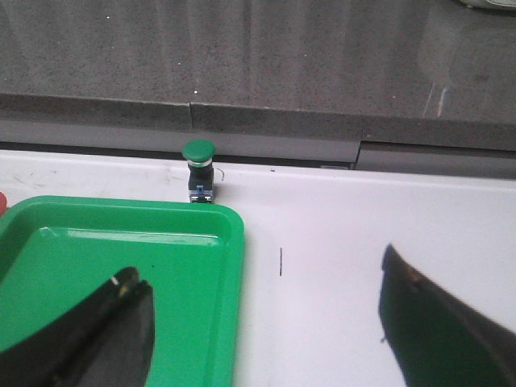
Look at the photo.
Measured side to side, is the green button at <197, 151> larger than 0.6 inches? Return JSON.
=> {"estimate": true}
